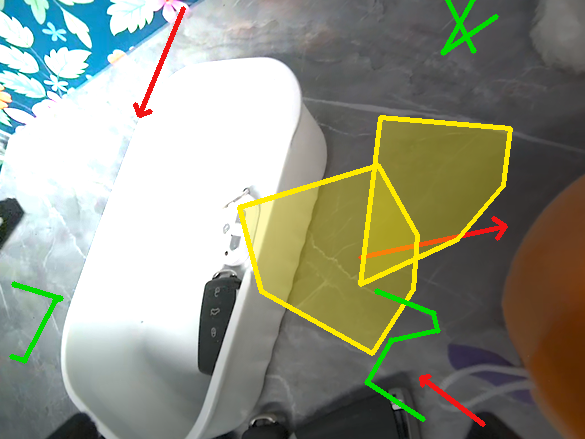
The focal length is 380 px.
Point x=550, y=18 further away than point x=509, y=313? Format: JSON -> {"result": true}
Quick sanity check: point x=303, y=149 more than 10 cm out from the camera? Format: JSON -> {"result": true}
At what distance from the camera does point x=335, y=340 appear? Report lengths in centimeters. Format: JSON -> {"result_cm": 24.0}
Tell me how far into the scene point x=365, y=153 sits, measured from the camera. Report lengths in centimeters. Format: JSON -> {"result_cm": 26.6}
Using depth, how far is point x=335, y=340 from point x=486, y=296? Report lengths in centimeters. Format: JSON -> {"result_cm": 8.8}
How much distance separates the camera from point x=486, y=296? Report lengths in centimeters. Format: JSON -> {"result_cm": 20.7}
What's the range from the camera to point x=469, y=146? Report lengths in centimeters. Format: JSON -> {"result_cm": 23.3}
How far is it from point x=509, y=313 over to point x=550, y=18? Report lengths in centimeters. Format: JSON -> {"result_cm": 15.1}
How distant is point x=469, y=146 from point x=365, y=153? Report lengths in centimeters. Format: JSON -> {"result_cm": 6.4}
